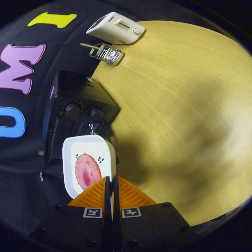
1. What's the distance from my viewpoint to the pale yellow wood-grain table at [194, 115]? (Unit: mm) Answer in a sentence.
The range from the camera to the pale yellow wood-grain table at [194, 115] is 197 millimeters.
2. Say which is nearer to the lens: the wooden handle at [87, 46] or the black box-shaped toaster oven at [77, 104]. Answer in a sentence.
Of the wooden handle at [87, 46] and the black box-shaped toaster oven at [77, 104], nearest the camera position is the black box-shaped toaster oven.
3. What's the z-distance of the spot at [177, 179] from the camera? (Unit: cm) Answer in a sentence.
Looking through the camera, the spot at [177, 179] is about 20.7 centimeters away.
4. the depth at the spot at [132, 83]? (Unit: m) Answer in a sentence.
The z-distance from the camera to the spot at [132, 83] is 0.318 meters.
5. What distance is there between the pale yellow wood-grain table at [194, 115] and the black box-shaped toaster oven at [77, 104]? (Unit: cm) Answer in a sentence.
A straight line from the pale yellow wood-grain table at [194, 115] to the black box-shaped toaster oven at [77, 104] would be 24.8 centimeters long.
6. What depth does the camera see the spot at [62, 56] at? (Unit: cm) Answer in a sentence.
The spot at [62, 56] sits 44.2 centimeters from the camera.
